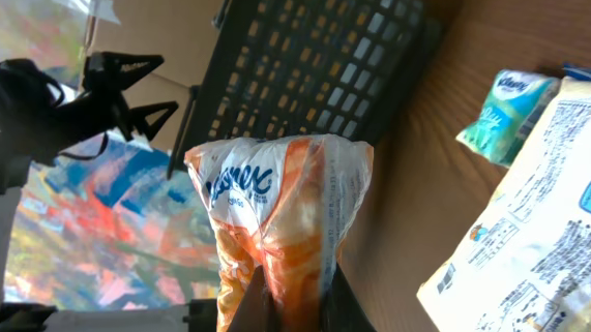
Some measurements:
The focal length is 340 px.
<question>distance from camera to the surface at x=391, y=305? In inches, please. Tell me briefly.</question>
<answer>From where the picture was taken, the surface at x=391, y=305 is about 14.2 in away.</answer>
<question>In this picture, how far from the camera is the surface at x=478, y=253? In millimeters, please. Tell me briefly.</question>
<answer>The distance from the camera to the surface at x=478, y=253 is 244 mm.</answer>
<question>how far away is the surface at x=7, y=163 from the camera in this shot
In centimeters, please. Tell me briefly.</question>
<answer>The distance from the camera to the surface at x=7, y=163 is 41.5 cm.</answer>
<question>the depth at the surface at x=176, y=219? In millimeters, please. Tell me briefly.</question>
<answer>In camera coordinates, the surface at x=176, y=219 has a depth of 1083 mm.</answer>
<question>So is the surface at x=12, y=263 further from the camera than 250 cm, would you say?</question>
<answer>No</answer>
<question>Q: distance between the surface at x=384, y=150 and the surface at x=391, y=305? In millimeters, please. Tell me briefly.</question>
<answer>The distance from the surface at x=384, y=150 to the surface at x=391, y=305 is 219 mm.</answer>
